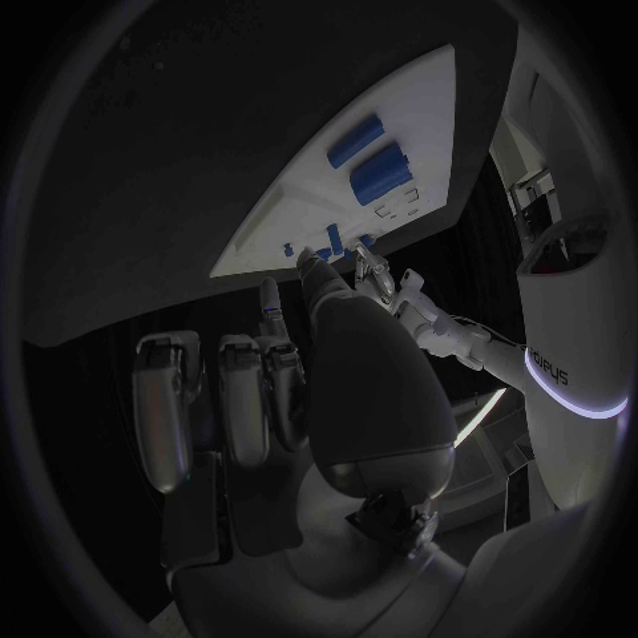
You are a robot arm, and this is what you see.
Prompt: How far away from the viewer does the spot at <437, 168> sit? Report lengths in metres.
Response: I'd estimate 0.174 m.

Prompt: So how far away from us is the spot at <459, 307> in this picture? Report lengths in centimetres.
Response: I'd say 102.3 cm.

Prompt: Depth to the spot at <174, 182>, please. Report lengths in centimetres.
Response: That's 10.4 cm.

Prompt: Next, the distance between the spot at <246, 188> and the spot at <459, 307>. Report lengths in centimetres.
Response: About 140.3 cm, straight-line.

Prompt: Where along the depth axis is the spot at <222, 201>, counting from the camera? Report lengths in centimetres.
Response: 15.3 cm from the camera.

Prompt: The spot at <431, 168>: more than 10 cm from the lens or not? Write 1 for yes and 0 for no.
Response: 1

